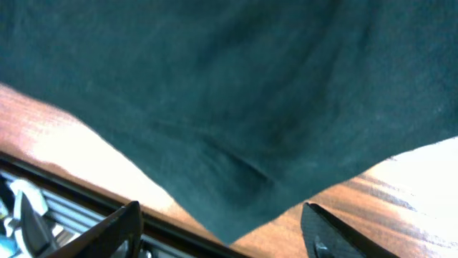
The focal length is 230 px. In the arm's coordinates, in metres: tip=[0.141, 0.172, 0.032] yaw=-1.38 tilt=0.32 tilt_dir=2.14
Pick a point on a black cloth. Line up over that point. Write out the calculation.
Black cloth: at (253, 96)
Where the gripper would land: (251, 149)
Gap right in the picture: about -0.001 m
Gap up in the picture: about 0.031 m
Picture right, in the arm's axes = (cos(yaw), sin(yaw)) = (cos(-1.38), sin(-1.38)) = (0.190, -0.982)
Picture up, in the arm's axes = (-sin(yaw), cos(yaw)) = (0.982, 0.190)
Move = gap right * picture right + gap up * picture up = -0.001 * (0.190, -0.982) + 0.031 * (0.982, 0.190) = (0.030, 0.007) m
New position = tip + move = (0.141, 0.172) + (0.030, 0.007) = (0.171, 0.179) m
Distance to move = sqrt(0.030^2 + 0.007^2) = 0.031 m
Lined up already (within 0.02 m)? 0.031 >= 0.02, so no
